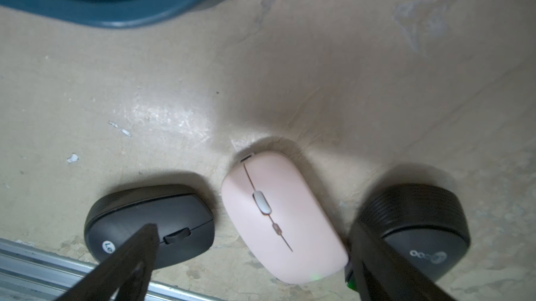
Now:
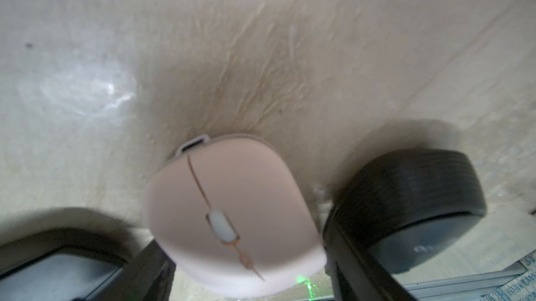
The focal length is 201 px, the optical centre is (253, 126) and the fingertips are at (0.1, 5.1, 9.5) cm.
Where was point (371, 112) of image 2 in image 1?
[380, 151]
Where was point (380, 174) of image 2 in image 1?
[386, 193]
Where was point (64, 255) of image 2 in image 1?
[191, 197]
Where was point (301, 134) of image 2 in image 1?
[333, 157]
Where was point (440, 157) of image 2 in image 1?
[431, 190]
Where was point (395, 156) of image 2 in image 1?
[400, 184]
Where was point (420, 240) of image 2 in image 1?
[415, 245]
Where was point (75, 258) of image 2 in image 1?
[195, 200]
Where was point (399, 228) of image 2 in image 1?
[399, 229]
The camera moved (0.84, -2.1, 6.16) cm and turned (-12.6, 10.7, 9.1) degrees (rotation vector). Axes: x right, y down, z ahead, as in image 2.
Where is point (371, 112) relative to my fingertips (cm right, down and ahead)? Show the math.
In image 1: (380, 151)
Lens distortion: small
Without the rotation = (380, 151) rotated by (12.6, -10.7, -9.1) degrees = (332, 91)
Shift in x = 332 − 371 = -39 px
Pixels from centre = 332 − 253 = 79 px
Depth = (focal length × move right − pixels from centre × move ahead) ÷ shift = (201 × 0.84 − 79 × 6.16) ÷ (-39) = (168.84 − 486.64) ÷ (-39) = -317.8 ÷ (-39) = 8.1 cm
Right of the camera = (x − centre x) × depth ÷ focal length = (371 − 253) × 8.1 ÷ 201 = 4.8 cm
Down from the camera = (y − centre y) × depth ÷ focal length = (112 − 126) × 8.1 ÷ 201 = -0.6 cm
From the fingertips = (right, down, depth) − fingertips = (4.8, -0.6, 8.1) − (0.1, 5.1, 9.5) = (4.7, -5.7, -1.4) cm
Would closing now pinch that exact spot? no
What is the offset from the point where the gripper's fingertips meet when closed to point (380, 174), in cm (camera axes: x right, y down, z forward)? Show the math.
In image 1: (386, 193)
Lens distortion: small
Without the rotation = (386, 193) rotated by (12.6, -10.7, -9.1) degrees = (338, 127)
Shift in y = 127 − 174 = -47 px
Pixels from centre = 127 − 126 = 1 px
Depth = (focal length × move down − pixels from centre × move ahead) ÷ shift = (201 × (-2.1) − 1 × 6.16) ÷ (-47) = (-422.1 − 6.16) ÷ (-47) = -428.26 ÷ (-47) = 9.1 cm
Right of the camera ≈ 5.8 cm
Down from the camera ≈ 2.0 cm
From the fingertips = (right, down, depth) − fingertips = (5.8, 2.0, 9.1) − (0.1, 5.1, 9.5) = (5.7, -3.1, -0.4) cm
Would closing now pinch that exact spot? no
